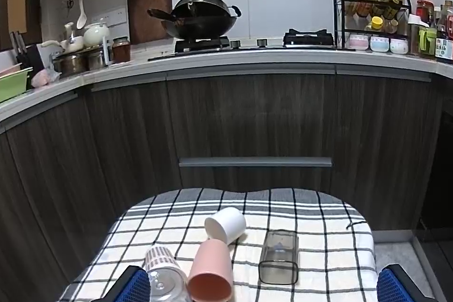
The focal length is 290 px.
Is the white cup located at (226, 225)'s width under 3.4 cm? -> No
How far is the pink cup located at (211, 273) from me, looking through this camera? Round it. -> It's 41 cm away.
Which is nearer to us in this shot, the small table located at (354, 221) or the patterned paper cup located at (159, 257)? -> The patterned paper cup.
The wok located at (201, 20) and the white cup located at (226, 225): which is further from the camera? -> That's the wok.
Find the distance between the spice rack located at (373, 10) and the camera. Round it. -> The depth is 110 cm.
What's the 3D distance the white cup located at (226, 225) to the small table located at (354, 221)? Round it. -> 29 cm
